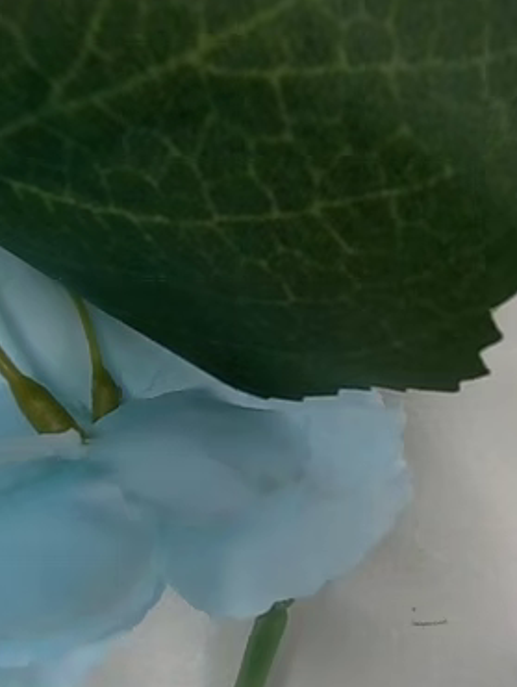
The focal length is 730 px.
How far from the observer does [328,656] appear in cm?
12.9

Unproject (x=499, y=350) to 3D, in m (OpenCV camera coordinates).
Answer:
(0.038, 0.001, 0.114)

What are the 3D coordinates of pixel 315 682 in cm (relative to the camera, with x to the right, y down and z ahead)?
(1.1, 6.3, 13.0)

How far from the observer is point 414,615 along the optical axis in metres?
0.123

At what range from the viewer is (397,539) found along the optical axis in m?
0.122

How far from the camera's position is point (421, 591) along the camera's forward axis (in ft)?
0.401

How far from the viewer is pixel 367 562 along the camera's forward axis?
12.5 cm

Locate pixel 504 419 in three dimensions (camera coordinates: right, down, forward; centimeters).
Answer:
(4.0, 1.2, 11.5)

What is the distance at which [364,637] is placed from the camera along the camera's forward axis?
0.126 metres

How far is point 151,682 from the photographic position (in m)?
0.140

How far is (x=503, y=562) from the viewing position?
118mm

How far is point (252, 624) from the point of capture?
13.2 cm
